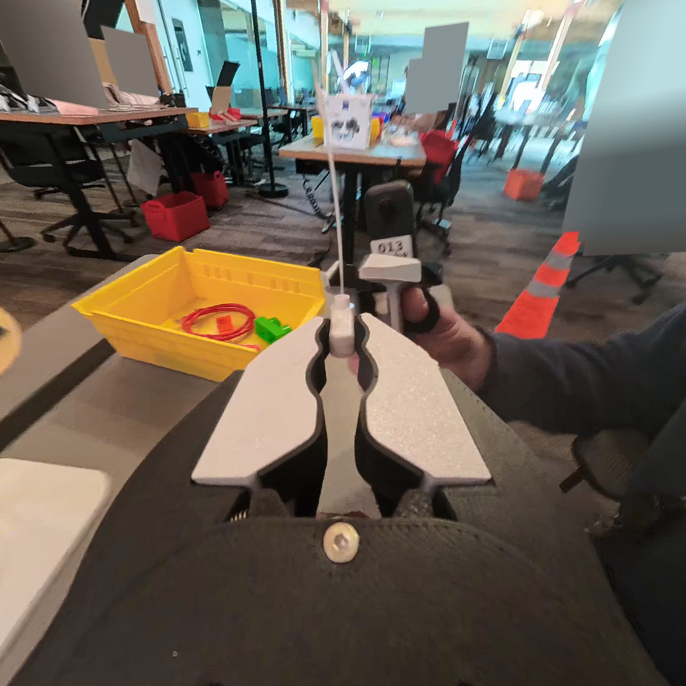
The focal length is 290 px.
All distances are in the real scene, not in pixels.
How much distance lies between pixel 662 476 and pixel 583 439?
0.076 meters

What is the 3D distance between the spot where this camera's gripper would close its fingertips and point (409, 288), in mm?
71

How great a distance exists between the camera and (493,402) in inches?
11.87

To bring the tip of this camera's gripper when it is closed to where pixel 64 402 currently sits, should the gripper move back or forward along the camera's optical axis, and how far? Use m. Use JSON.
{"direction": "forward", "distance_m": 0.253}

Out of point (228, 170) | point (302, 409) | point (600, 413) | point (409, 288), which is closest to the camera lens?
point (302, 409)

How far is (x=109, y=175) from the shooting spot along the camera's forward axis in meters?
3.935

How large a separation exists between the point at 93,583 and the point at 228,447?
0.097 feet

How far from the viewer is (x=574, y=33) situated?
173.04 inches

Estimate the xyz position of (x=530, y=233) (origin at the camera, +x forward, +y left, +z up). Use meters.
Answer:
(2.823, -1.842, 1.074)

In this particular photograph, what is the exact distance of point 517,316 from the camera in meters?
1.248

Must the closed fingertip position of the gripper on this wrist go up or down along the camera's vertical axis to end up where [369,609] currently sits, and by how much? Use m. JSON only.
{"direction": "down", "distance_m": 0.049}

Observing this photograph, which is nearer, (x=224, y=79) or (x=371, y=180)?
(x=371, y=180)

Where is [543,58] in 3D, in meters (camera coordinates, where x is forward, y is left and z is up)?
(4.631, -3.223, 4.574)

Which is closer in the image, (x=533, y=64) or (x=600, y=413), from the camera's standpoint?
(x=600, y=413)

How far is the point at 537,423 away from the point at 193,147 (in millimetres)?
3561

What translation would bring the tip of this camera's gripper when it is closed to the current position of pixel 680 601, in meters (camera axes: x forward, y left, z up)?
(0.061, -0.239, -0.194)

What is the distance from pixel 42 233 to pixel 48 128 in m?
1.051

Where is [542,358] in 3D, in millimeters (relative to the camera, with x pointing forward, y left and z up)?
(302, -209, -16)

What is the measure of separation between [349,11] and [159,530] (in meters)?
7.286

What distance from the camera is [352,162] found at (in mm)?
1486

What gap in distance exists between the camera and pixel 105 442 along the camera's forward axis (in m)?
0.354

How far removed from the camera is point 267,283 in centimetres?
52.8

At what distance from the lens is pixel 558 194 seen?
3.620 metres

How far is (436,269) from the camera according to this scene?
8.38 inches

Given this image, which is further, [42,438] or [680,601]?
[42,438]

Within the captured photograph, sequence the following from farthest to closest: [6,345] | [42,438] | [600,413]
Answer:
[42,438] → [600,413] → [6,345]

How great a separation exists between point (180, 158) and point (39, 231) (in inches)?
55.28
